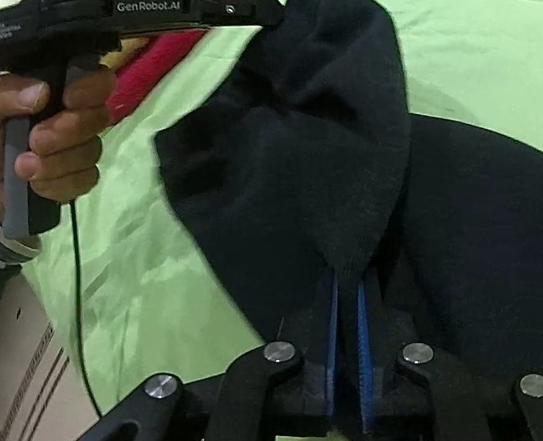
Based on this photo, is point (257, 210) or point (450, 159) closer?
point (450, 159)

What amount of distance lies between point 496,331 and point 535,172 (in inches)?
2.67

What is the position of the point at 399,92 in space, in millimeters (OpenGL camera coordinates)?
(56, 57, -155)

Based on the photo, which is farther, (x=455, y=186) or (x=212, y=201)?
(x=212, y=201)

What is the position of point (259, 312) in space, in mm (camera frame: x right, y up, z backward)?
(-7, -47, -190)

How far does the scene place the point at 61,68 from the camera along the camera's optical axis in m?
0.166

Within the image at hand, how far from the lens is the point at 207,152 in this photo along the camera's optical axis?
0.255 m

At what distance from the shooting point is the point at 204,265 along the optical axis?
26.7 centimetres

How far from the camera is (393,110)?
0.154 metres

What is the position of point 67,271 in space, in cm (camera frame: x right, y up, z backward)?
(-25.0, -6.7, -41.5)

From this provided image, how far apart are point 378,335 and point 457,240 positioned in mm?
74

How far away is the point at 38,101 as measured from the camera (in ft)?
0.524

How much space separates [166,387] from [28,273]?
0.578m

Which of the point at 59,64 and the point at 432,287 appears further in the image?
the point at 59,64

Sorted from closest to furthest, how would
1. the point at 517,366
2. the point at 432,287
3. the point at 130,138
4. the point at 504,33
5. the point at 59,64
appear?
the point at 517,366 < the point at 432,287 < the point at 59,64 < the point at 504,33 < the point at 130,138

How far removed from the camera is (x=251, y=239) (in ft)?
0.670

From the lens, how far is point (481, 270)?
12.6cm

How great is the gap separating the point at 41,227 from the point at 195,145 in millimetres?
122

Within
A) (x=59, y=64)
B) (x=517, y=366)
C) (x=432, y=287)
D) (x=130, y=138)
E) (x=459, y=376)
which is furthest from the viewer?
(x=130, y=138)

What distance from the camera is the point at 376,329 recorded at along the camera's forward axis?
8.4cm

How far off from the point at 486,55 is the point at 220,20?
16.8 centimetres

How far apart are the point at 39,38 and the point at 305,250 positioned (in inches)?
6.51

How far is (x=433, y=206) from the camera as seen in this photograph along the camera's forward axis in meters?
0.147
